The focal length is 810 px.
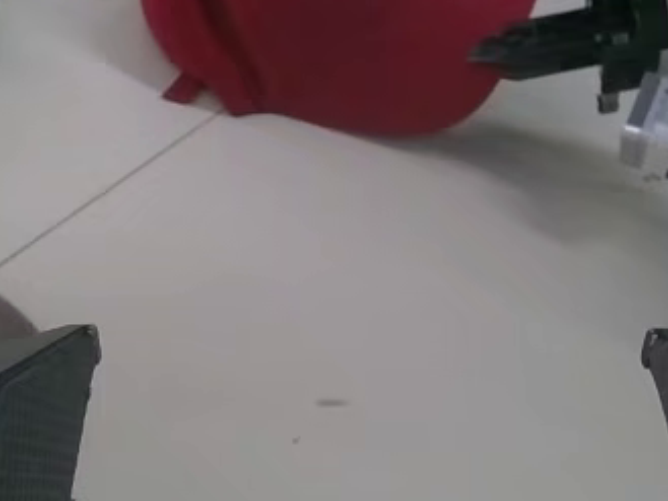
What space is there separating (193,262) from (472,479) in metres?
0.153

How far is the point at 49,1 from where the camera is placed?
52.8 centimetres

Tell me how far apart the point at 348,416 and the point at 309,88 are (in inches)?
9.31

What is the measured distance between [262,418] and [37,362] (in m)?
0.218

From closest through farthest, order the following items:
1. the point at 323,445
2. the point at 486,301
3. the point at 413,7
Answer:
the point at 323,445 → the point at 486,301 → the point at 413,7

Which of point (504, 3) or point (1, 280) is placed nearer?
point (1, 280)

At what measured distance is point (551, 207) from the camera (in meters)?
0.448

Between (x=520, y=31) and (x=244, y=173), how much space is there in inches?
6.97

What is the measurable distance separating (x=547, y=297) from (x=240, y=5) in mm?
246

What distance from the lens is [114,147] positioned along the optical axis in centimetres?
41.9

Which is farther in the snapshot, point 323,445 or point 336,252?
point 336,252

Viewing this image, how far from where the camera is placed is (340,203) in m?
0.417

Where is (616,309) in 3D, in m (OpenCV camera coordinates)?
(0.135, 0.029, 0.387)

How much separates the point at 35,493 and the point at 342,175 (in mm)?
371

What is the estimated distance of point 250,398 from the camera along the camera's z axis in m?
0.299

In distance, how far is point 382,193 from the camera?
1.419 ft

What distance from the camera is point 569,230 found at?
43.4 cm

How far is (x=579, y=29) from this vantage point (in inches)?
17.15

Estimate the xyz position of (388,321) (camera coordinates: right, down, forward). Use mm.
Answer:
(24, 32, 349)

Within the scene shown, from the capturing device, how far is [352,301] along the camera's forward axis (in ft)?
1.164

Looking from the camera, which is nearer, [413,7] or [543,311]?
[543,311]

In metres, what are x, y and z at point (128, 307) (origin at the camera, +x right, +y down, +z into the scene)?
(-0.085, 0.024, 0.326)

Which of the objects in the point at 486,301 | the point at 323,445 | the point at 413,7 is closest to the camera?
the point at 323,445
